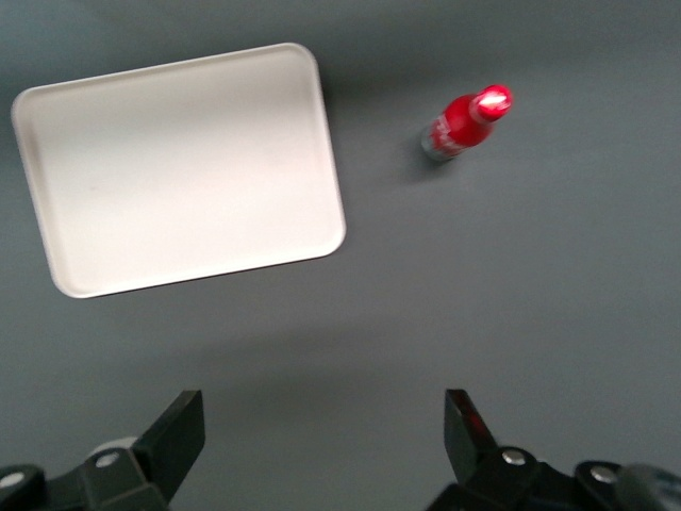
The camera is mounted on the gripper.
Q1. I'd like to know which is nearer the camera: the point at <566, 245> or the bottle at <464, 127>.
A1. The bottle at <464, 127>.

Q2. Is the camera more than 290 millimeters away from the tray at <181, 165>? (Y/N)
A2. Y.

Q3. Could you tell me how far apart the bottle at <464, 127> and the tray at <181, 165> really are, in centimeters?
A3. About 34.6 centimeters.

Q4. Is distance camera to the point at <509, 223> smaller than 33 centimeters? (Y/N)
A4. N.

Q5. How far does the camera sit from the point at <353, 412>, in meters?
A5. About 0.549 meters.

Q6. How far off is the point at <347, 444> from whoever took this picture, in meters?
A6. About 0.553 meters.

